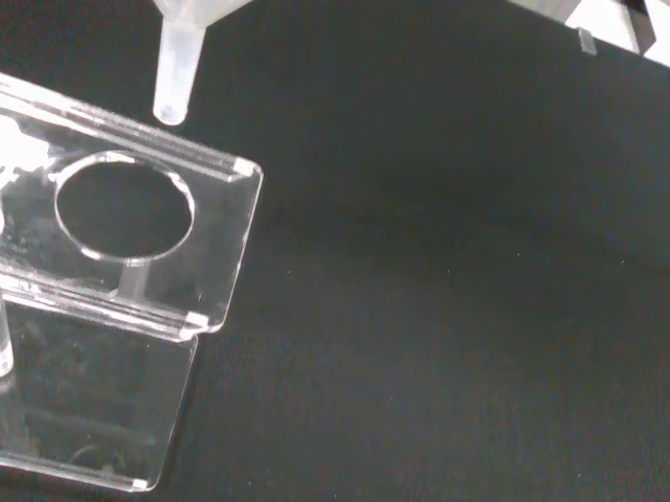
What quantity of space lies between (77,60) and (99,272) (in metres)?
0.342

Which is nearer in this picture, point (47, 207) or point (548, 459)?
point (47, 207)

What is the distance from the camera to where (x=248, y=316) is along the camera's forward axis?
0.421 metres

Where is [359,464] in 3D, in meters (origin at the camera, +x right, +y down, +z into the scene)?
(0.013, 0.130, 0.392)

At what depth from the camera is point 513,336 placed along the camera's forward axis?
1.590ft

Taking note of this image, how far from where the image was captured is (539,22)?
2.454 feet

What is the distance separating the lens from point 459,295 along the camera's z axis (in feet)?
1.602

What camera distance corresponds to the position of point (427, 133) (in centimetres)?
57.9

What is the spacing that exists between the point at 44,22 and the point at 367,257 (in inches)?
12.20

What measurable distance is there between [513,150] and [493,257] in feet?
0.450

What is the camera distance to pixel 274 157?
1.650ft

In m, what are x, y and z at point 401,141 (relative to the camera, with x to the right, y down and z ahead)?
(0.056, -0.098, 0.561)

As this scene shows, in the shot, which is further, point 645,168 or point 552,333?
point 645,168

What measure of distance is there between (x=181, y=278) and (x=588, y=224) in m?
0.462

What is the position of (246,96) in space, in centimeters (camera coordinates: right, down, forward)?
(-7.5, -12.9, 52.8)

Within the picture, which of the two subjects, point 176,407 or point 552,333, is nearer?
point 176,407

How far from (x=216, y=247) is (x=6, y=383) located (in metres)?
0.196

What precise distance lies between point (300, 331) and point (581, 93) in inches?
17.88

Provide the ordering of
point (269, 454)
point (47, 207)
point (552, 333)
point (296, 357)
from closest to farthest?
point (47, 207), point (269, 454), point (296, 357), point (552, 333)

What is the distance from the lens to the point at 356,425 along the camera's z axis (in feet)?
1.328

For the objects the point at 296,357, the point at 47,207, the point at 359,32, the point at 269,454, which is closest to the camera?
the point at 47,207

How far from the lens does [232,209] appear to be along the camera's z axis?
0.780ft

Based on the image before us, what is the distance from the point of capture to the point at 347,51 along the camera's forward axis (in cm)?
60.3
